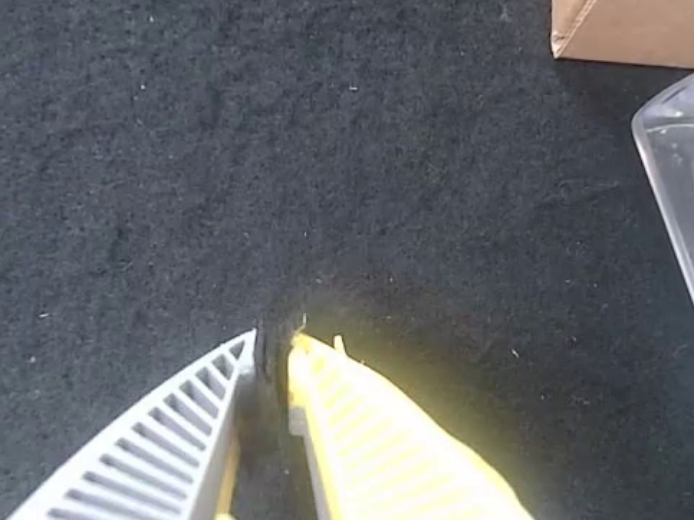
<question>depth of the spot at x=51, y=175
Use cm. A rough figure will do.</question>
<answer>15 cm.</answer>
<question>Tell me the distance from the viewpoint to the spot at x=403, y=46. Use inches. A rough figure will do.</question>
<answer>It's 6 in away.</answer>
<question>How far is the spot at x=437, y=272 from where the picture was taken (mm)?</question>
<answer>I'd say 152 mm.</answer>
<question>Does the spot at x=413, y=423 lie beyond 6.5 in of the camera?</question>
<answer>no</answer>
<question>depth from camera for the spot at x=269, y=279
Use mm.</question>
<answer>The depth is 151 mm.</answer>
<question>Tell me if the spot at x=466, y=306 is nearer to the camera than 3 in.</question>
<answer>no</answer>
